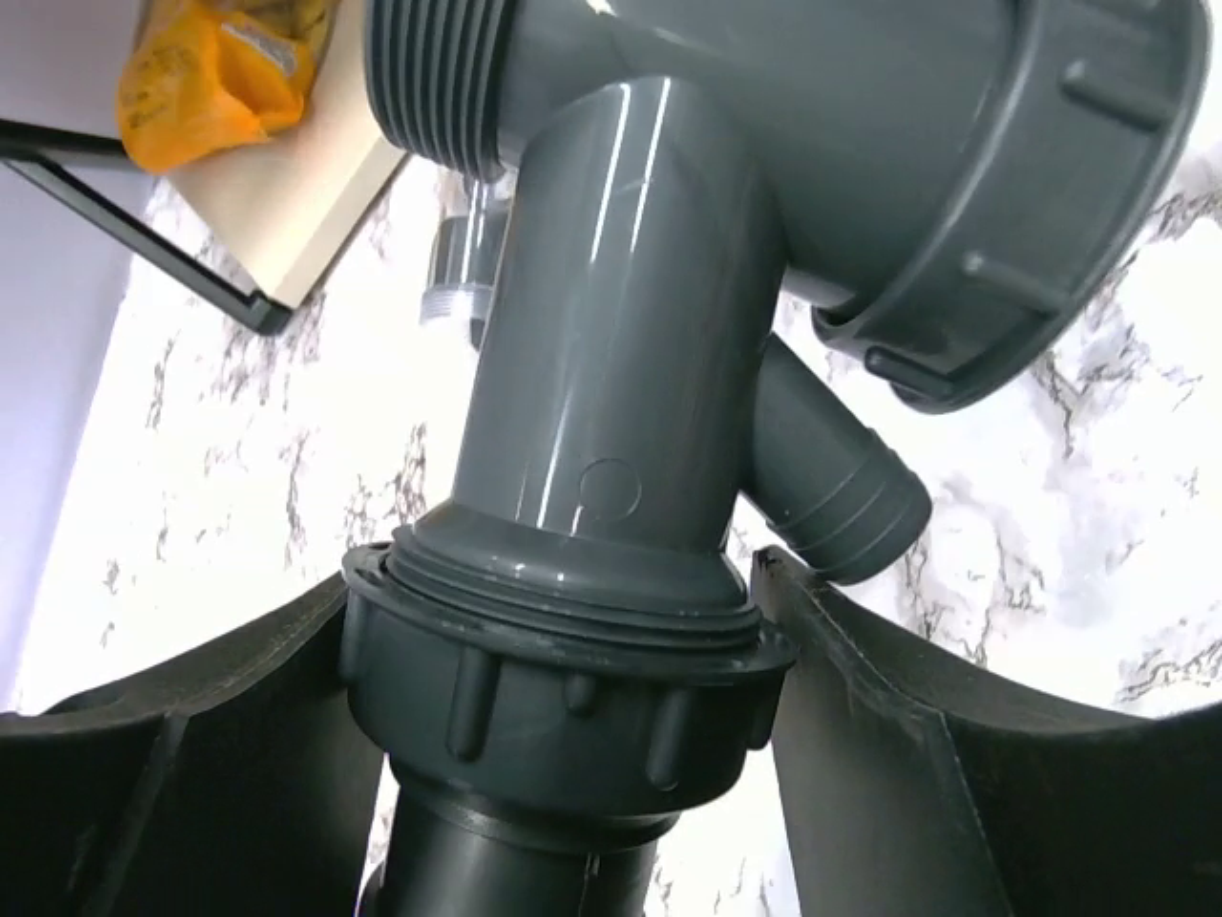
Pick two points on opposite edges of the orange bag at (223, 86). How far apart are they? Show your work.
Physical span: about 12.1 cm
Edge pixels: (119, 86), (310, 86)
Span in pixels = 310 - 119 = 191 px
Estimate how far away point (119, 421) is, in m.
0.552
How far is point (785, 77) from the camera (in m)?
0.097
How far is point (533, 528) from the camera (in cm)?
10.1
